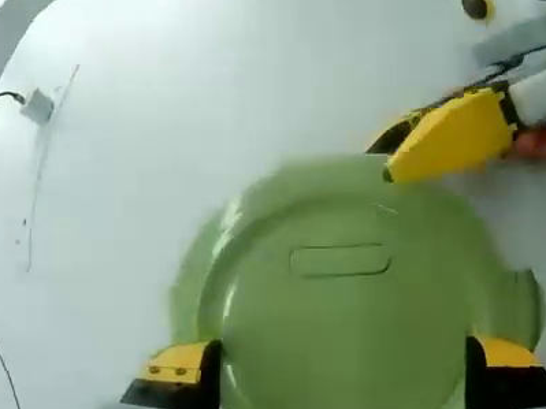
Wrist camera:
Work out how far pixel 363,40 is from the white tabletop near 237,48. Answer in inches. Digits only.
4.9
Quick one: depth of the white tabletop near 237,48 (inches)? Digits only.
10.5
What's the depth to the round green lid near 340,322 (inches)? Digits only.
4.5
I want the one farther from the camera, pixel 381,54 or pixel 262,319.
pixel 381,54
Compute the depth of pixel 363,40 in camera coordinates. Answer in inches. Digits only.
9.3
Who is nearer to the camera, pixel 389,8 or pixel 304,244?
pixel 304,244
what depth is pixel 456,43 at
Answer in inches. Digits only.
8.4
